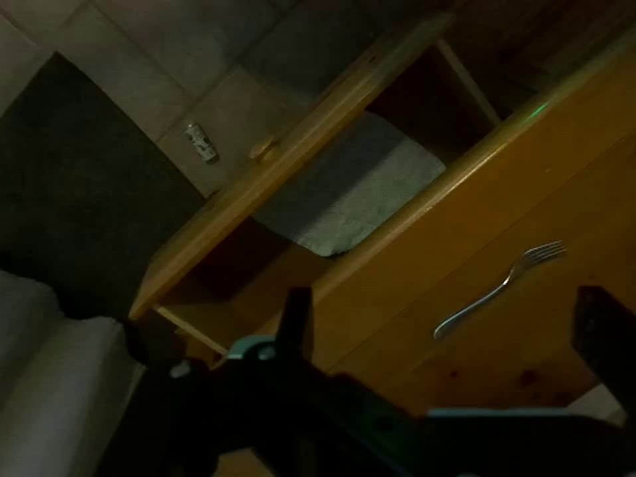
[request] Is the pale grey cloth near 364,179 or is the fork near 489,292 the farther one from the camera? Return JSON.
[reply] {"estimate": "pale grey cloth"}
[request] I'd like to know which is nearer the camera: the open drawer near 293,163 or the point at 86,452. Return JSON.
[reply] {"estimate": "open drawer near 293,163"}
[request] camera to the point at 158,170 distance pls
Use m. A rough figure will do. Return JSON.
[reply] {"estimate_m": 1.35}
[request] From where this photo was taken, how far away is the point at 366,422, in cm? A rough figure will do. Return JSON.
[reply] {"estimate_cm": 8}
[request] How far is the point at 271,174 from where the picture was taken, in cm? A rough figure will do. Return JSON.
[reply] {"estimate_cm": 58}
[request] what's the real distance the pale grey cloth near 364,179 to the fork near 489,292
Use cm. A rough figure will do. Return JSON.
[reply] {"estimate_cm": 27}
